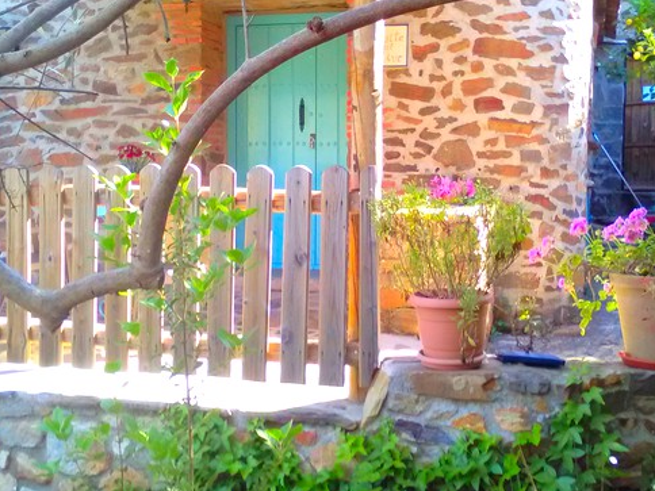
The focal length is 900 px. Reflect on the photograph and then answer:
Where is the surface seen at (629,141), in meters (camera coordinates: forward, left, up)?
(13.35, -4.51, 1.55)

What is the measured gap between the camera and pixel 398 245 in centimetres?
358

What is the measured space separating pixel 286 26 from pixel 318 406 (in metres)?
4.32

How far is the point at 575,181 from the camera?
669 cm

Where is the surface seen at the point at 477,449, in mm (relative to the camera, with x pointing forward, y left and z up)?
(3178, -525, -716)

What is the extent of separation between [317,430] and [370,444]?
0.72 feet

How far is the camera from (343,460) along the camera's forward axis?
3253mm

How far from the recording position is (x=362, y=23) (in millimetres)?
1531

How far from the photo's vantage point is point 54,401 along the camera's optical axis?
141 inches

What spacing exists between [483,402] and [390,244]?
0.77m

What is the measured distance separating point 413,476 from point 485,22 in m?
4.15

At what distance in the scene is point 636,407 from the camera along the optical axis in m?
3.33

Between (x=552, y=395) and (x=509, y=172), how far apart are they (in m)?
3.46

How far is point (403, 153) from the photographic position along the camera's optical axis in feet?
21.7

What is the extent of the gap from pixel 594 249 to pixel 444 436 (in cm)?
92

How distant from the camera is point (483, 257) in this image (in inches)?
135

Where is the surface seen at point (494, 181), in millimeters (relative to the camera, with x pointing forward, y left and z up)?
(6541, -1220, 465)

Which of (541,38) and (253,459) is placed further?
(541,38)

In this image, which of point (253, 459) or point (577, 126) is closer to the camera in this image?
point (253, 459)

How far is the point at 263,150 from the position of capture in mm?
7184

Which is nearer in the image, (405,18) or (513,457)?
(513,457)
